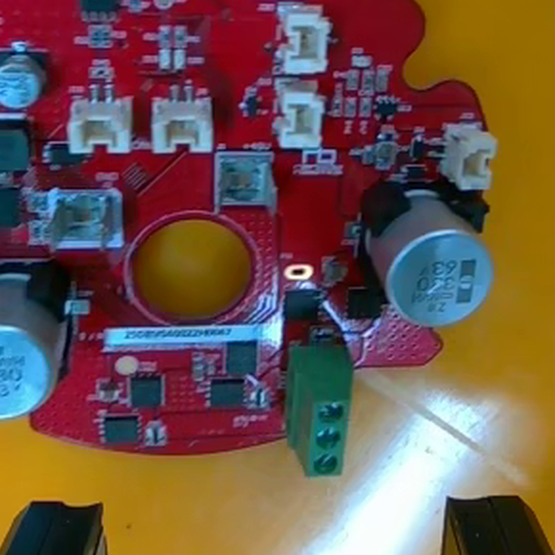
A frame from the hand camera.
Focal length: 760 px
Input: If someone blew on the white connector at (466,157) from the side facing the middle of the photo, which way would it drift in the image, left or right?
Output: Right.
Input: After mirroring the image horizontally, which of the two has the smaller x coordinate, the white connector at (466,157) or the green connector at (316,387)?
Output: The white connector.
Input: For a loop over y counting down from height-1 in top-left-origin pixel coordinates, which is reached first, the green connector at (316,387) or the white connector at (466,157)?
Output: The green connector.
